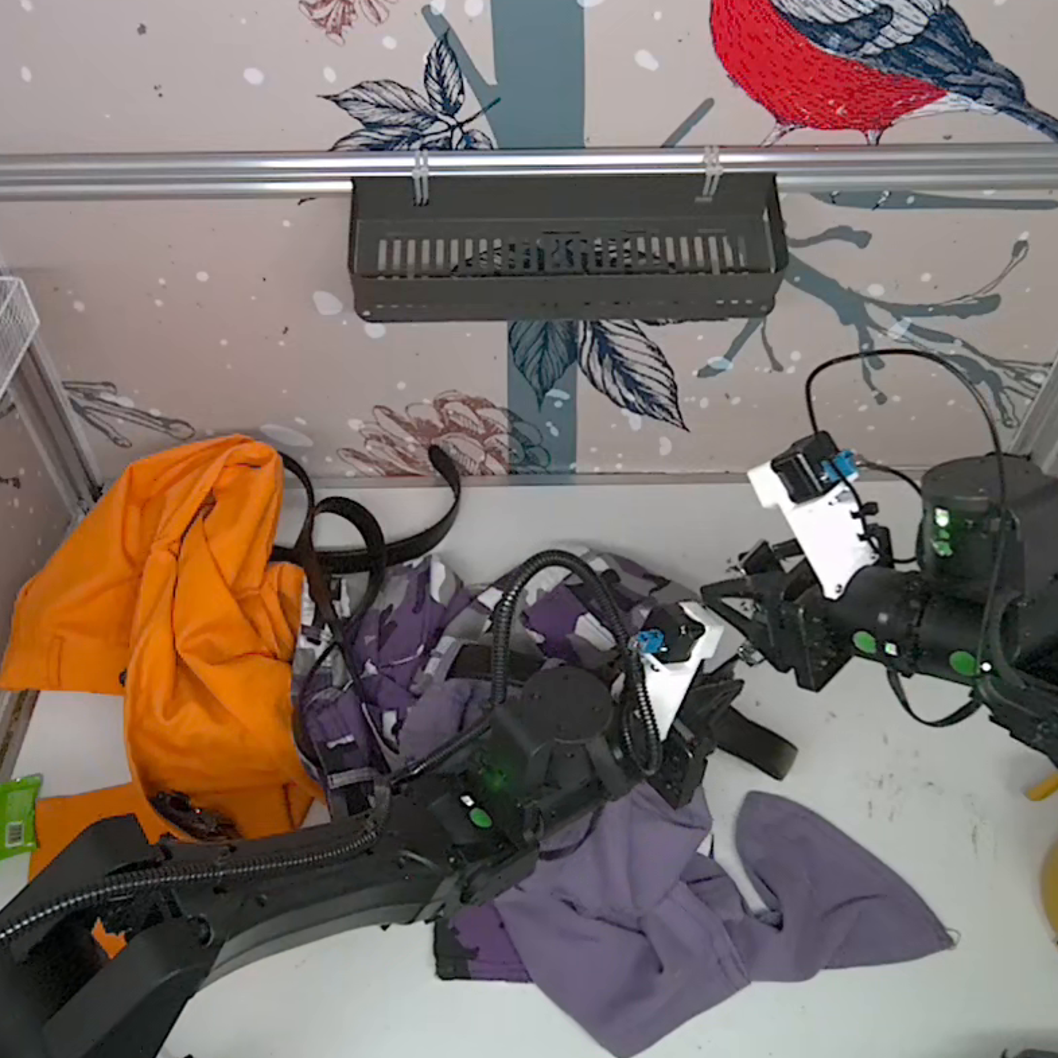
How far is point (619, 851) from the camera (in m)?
0.787
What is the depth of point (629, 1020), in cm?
80.0
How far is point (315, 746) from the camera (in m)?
0.909
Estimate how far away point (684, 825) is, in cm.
83.5
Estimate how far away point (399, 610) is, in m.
1.017
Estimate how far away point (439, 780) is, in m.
0.635
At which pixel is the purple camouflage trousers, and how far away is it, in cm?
(399, 662), 97.5 cm
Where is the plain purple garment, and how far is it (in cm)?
(621, 917), 83.6 cm
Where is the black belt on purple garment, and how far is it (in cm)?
(681, 781), 66.5 cm
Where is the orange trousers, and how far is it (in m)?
(177, 598), 0.964 m
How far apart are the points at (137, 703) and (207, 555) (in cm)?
15.7
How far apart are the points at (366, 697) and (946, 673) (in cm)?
56.3
